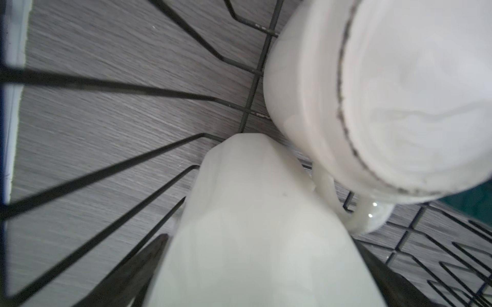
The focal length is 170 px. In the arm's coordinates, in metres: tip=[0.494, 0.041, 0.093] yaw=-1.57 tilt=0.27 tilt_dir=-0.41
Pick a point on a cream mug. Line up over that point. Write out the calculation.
Cream mug: pixel (378, 77)
Going straight down, the gripper lands at: (242, 187)
Offset right in the picture ≈ 0.031 m
Offset up in the picture ≈ 0.077 m
Picture right, in the arm's axes = (cos(yaw), sin(yaw)) = (cos(-1.57), sin(-1.57)) = (0.001, -1.000)
Picture up, in the arm's axes = (-sin(yaw), cos(yaw)) = (1.000, 0.001)
Move = offset right * picture right + offset up * picture up = 0.031 * (0.001, -1.000) + 0.077 * (1.000, 0.001) = (0.077, -0.031) m
New position = tip + move = (0.494, 0.041) + (0.077, -0.031) = (0.571, 0.010) m
Distance to move = sqrt(0.077^2 + (-0.031)^2) = 0.083 m
Lined up to begin with (within 0.02 m)? 0.083 >= 0.02, so no
